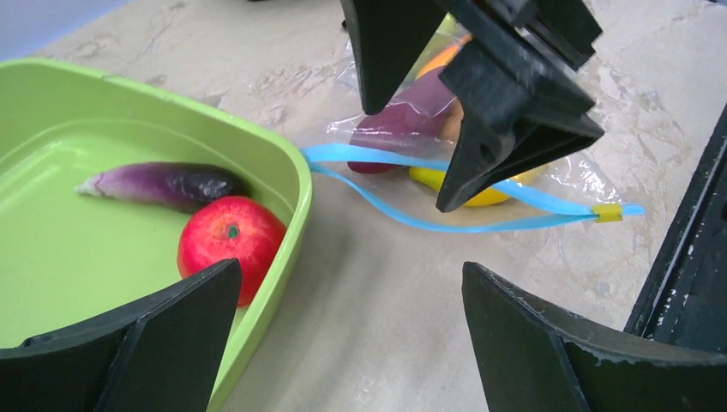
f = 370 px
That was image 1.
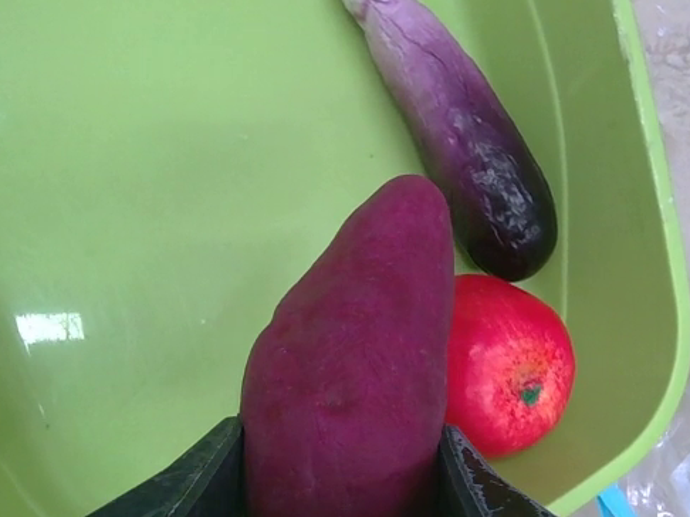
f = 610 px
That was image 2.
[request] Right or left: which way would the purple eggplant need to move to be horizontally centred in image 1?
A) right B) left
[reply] A
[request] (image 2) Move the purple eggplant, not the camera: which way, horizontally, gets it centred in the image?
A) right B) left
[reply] B
